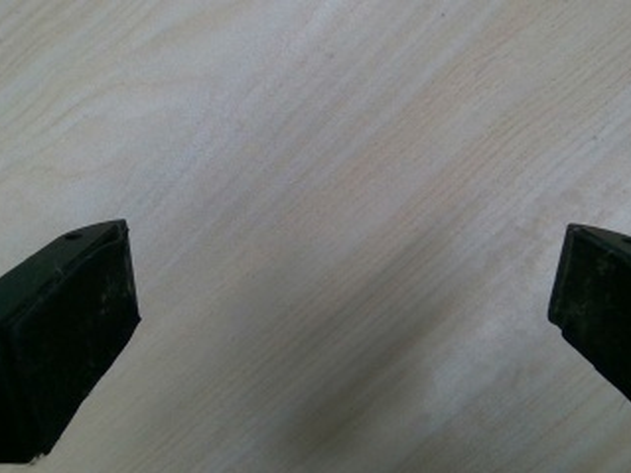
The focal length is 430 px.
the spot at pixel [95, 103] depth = 0.140 metres
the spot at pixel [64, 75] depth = 0.140 metres
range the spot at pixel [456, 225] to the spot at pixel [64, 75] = 0.137 metres
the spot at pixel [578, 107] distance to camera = 0.134 metres
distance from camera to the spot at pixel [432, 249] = 0.134 metres
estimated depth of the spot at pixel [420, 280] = 0.134 metres
